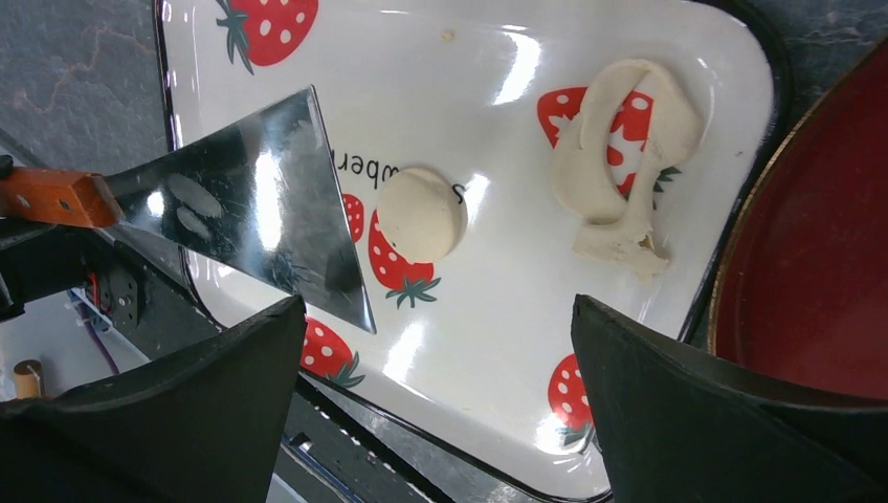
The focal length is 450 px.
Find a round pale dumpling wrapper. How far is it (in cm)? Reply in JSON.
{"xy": [417, 206], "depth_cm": 25.1}
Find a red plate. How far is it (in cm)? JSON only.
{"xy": [800, 301], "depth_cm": 18.5}
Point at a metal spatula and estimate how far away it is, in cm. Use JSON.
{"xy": [236, 196], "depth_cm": 14.6}
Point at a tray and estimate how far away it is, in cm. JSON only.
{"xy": [451, 79], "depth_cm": 22.4}
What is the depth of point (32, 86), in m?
0.425
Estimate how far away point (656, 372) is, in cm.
9.0
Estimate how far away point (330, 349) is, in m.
0.331
